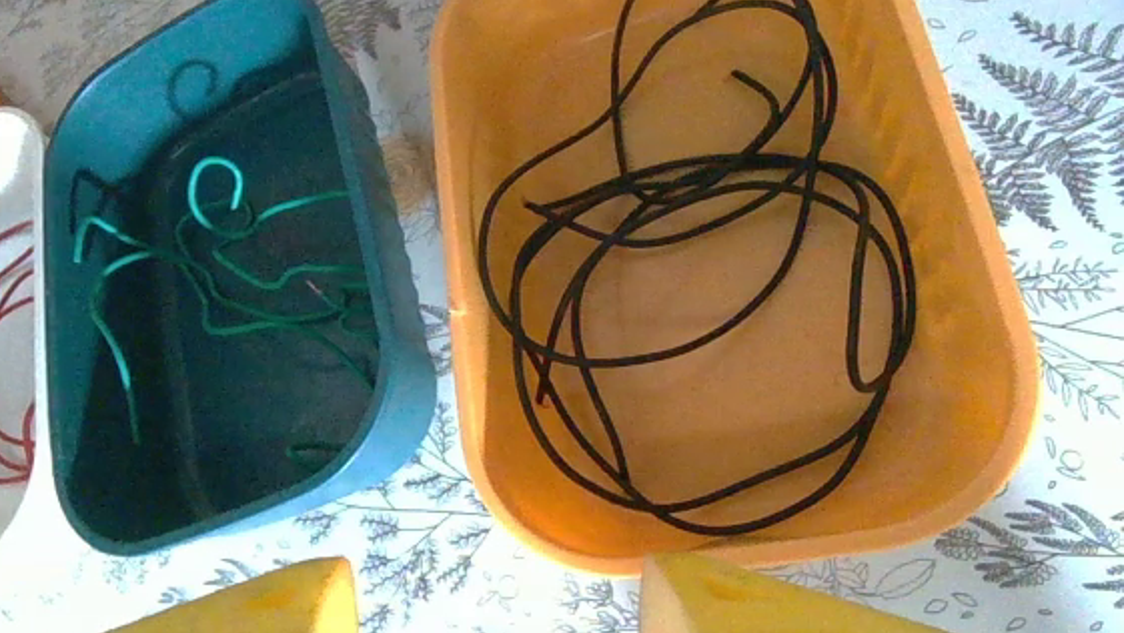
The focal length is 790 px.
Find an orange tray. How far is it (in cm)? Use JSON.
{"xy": [716, 415], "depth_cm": 28.5}
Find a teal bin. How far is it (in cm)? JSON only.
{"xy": [263, 425], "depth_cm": 36.3}
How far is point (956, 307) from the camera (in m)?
0.24
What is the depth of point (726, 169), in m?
0.30
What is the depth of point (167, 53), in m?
0.39
